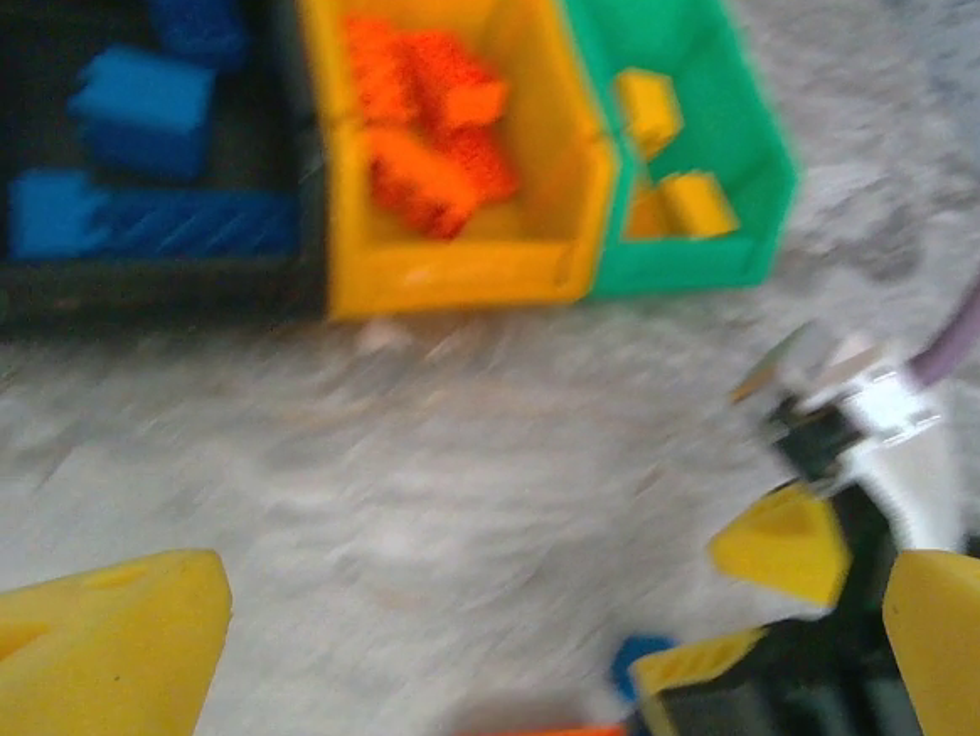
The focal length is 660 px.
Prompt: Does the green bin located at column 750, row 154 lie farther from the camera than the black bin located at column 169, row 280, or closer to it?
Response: farther

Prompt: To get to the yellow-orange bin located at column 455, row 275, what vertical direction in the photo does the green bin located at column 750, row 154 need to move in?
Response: down

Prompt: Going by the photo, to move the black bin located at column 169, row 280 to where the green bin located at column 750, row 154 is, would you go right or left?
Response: right

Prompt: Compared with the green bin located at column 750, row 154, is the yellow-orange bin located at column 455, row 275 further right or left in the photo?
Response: left

